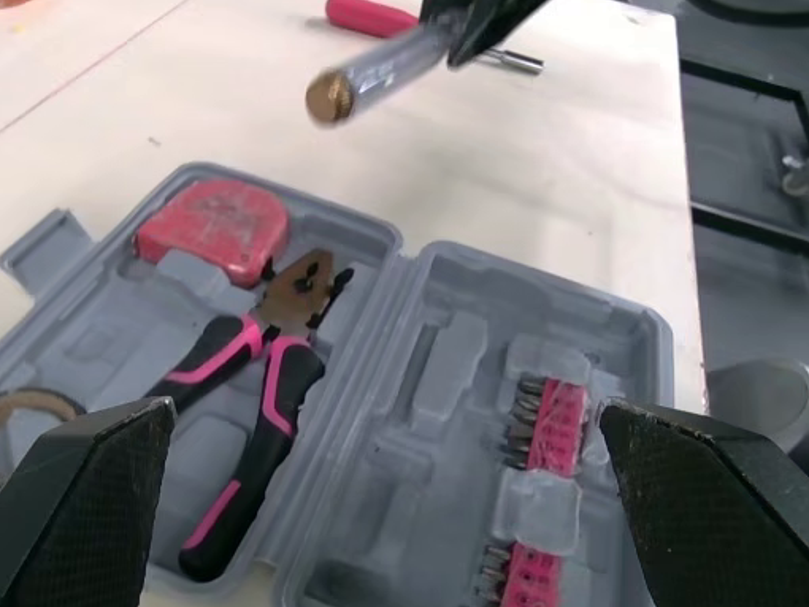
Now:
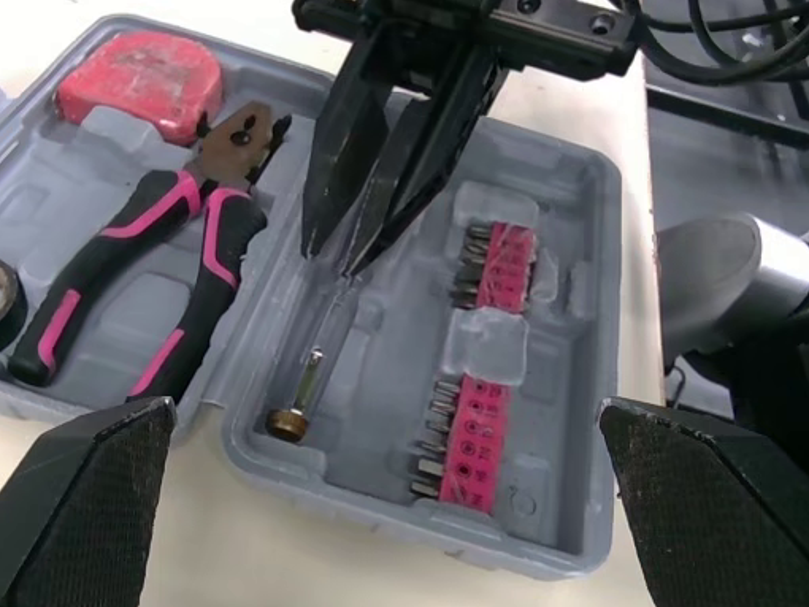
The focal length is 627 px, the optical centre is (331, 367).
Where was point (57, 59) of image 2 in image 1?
[139, 205]
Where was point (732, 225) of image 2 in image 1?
[784, 374]
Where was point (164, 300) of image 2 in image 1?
[222, 445]
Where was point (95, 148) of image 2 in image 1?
[167, 290]
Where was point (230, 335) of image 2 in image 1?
[285, 490]
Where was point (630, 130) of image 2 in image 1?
[679, 280]
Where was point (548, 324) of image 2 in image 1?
[600, 485]
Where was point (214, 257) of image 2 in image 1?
[273, 406]
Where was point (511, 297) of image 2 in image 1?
[563, 459]
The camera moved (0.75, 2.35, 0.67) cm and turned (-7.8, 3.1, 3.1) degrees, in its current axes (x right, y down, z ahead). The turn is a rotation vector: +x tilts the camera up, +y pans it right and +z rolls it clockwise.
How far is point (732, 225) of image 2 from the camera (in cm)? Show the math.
In image 1: (784, 374)
Lens distortion: small
Without the rotation = (784, 374) rotated by (7.8, -3.1, -3.1) degrees = (736, 266)
Parallax in y = 266 - 225 = 41 px
Pixels from centre = 266 - 367 = -101 px
Depth = (focal length * move down - pixels from centre * move ahead) / parallax = (627 * 2.35 - (-101) * 0.67) / 41 = (1473.45 - (-67.67)) / 41 = 1541.12 / 41 = 37.6 cm
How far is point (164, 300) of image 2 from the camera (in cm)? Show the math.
In image 1: (222, 445)
Lens distortion: small
Without the rotation = (222, 445) rotated by (7.8, -3.1, -3.1) degrees = (190, 366)
Parallax in y = 366 - 300 = 66 px
Pixels from centre = 366 - 367 = -1 px
Depth = (focal length * move down - pixels from centre * move ahead) / parallax = (627 * 2.35 - (-1) * 0.67) / 66 = (1473.45 - (-0.67)) / 66 = 1474.12 / 66 = 22.3 cm
